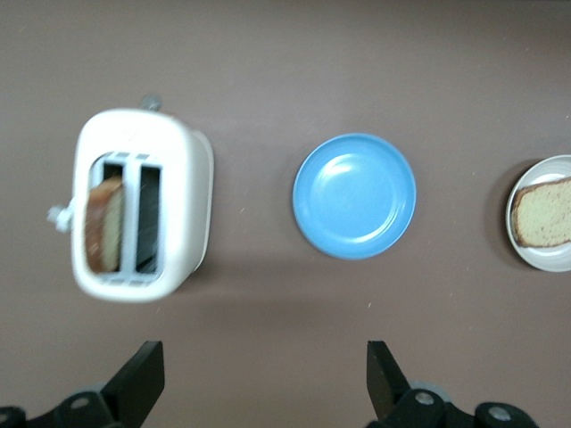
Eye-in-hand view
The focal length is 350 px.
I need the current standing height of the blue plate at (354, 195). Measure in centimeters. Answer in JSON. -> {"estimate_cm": 2.1}
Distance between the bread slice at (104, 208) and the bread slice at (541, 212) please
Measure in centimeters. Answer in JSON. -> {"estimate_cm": 64.7}
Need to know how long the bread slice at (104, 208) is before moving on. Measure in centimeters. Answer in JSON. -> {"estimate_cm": 10.0}
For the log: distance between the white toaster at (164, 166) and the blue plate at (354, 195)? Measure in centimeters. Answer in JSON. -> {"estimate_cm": 30.2}
